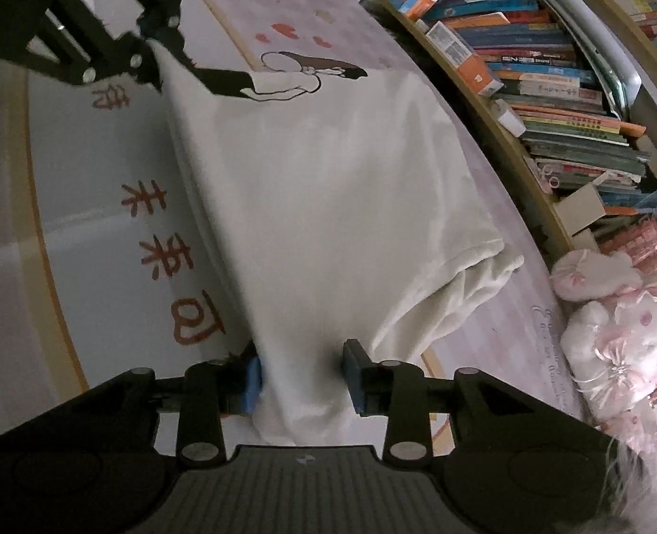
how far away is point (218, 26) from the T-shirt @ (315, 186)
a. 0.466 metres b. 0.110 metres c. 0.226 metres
c
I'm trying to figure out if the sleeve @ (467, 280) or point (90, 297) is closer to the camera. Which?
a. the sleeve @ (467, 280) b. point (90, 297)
b
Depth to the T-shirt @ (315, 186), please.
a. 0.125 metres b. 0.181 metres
b
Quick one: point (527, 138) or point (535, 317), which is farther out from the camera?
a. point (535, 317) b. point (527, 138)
b
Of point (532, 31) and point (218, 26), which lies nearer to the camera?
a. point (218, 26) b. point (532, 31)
a
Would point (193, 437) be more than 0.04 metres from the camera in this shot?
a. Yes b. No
a
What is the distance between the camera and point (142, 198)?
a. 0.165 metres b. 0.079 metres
a
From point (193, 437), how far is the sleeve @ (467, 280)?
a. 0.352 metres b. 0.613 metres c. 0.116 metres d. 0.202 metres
d
